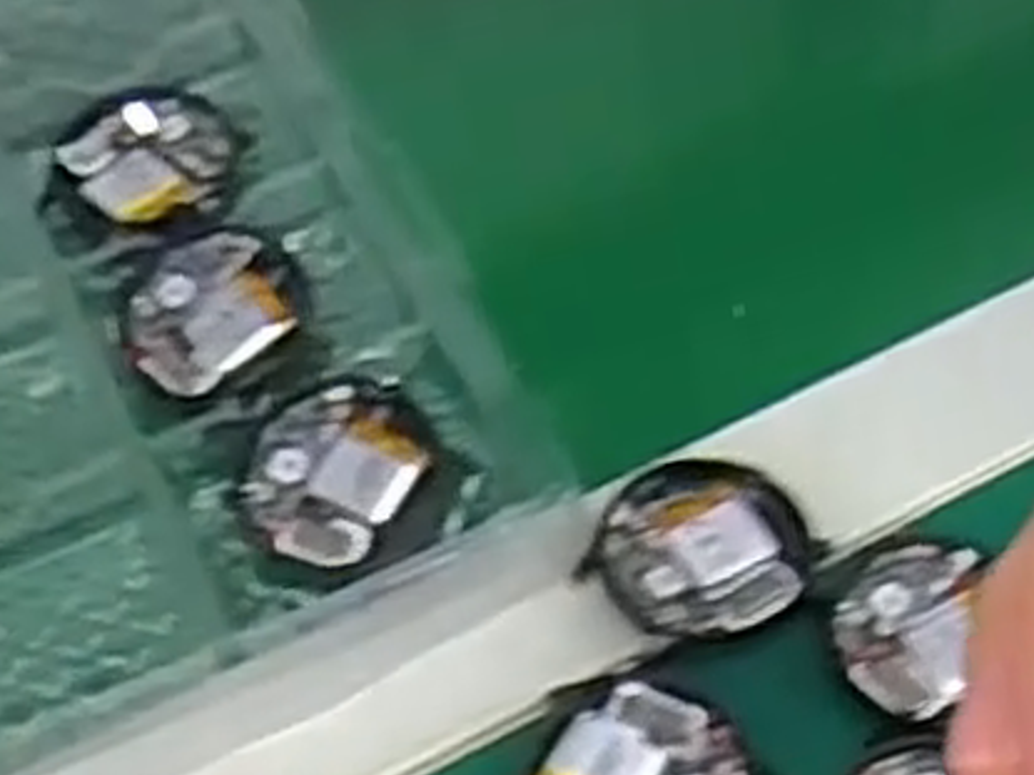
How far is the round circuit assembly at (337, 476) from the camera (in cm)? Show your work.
Endpoints: (392, 385), (272, 556)
Physical span: about 4.4 cm
Apparent span = sqrt((392 - 272)^2 + (556 - 385)^2) = 209 px
Focal length: about 1850 px
Distance from the camera = focal length * physical span / apparent span = 1850 * 4.4 / 209 = 38.9 cm
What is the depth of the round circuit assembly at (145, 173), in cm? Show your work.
Endpoints: (49, 161), (244, 161)
Physical span: about 4.7 cm
Apparent span = 244 - 49 = 195 px
Distance from the camera = focal length * physical span / apparent span = 1850 * 4.7 / 195 = 44.6 cm
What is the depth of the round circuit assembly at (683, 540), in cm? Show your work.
Endpoints: (577, 564), (819, 562)
Physical span: about 5.0 cm
Apparent span = sqrt((819 - 577)^2 + (564 - 562)^2) = 242 px
Distance from the camera = focal length * physical span / apparent span = 1850 * 5.0 / 242 = 38.2 cm
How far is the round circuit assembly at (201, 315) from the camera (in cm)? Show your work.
Endpoints: (133, 368), (284, 249)
Physical span: about 4.3 cm
Apparent span = sqrt((284 - 133)^2 + (368 - 249)^2) = 192 px
Distance from the camera = focal length * physical span / apparent span = 1850 * 4.3 / 192 = 41.4 cm
